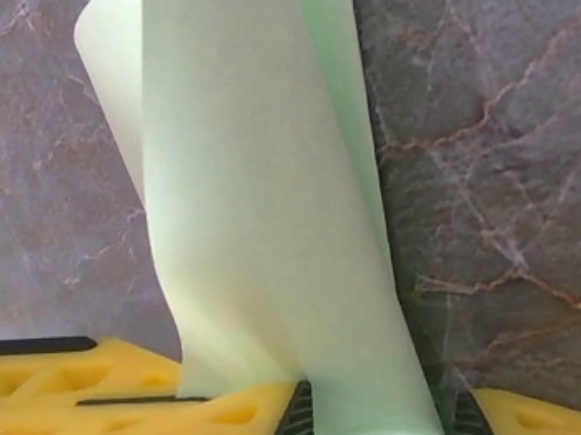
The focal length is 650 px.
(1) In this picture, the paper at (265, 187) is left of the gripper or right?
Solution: Left for the paper at (265, 187).
